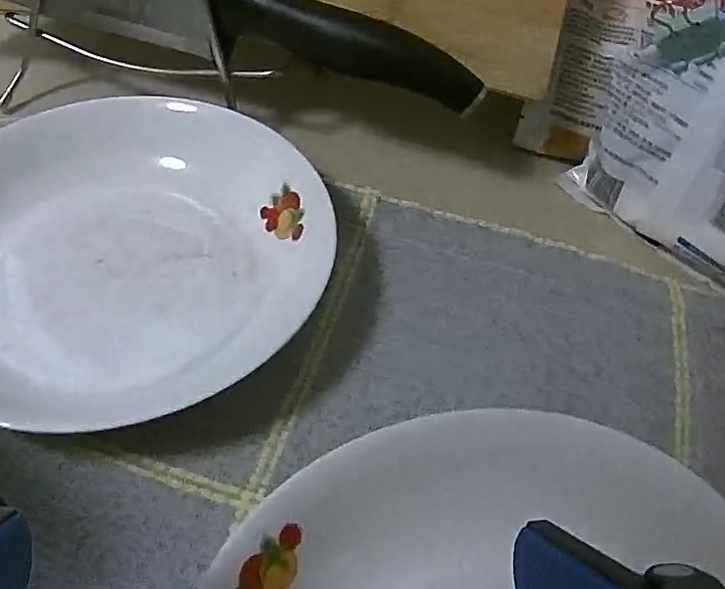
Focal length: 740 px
The distance from the camera to the spot at (133, 221) is 311 millimetres.
Of the spot at (315, 549) and the spot at (693, 251), the more remote from the camera is the spot at (693, 251).
The spot at (302, 144) appears at a camera distance of 367 millimetres.
Between the spot at (603, 570) and the spot at (284, 335), the one lying at greater depth is the spot at (284, 335).
Measured from the camera, the spot at (688, 443) is 266 millimetres away.
The direct distance between the spot at (603, 570) and the spot at (133, 221) works out to 258 millimetres.
